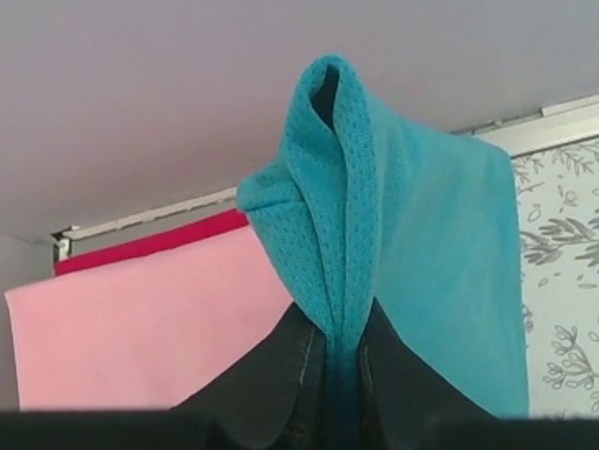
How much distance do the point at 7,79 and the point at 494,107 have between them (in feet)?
0.898

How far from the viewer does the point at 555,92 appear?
1.253 feet

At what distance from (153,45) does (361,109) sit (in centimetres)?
21.1

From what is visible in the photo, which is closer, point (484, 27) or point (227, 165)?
point (484, 27)

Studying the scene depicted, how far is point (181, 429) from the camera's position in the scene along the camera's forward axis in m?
0.033

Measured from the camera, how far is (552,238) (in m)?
0.362

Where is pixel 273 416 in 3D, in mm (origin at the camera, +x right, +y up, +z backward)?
(-3, -22, -76)

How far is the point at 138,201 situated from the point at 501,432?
1.487ft

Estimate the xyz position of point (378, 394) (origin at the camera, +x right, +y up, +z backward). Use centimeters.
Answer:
(1.0, -2.2, -8.3)

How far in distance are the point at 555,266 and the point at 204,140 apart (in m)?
0.221

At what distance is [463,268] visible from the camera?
0.188 m

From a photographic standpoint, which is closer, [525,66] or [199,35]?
[199,35]

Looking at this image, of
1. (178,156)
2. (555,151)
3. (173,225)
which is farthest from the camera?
(173,225)

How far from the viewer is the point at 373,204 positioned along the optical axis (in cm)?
11.9

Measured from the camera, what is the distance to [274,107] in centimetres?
37.1

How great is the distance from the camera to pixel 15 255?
0.500 meters

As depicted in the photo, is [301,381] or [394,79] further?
[394,79]

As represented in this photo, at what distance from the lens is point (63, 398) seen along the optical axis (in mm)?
401

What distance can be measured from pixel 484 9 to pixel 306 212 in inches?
8.95

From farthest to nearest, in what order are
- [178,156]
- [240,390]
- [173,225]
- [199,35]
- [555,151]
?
[173,225] → [178,156] → [555,151] → [199,35] → [240,390]

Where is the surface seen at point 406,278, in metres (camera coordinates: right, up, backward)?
(0.027, -0.013, -0.162)

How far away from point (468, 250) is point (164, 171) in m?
0.280

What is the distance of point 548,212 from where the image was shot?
367mm
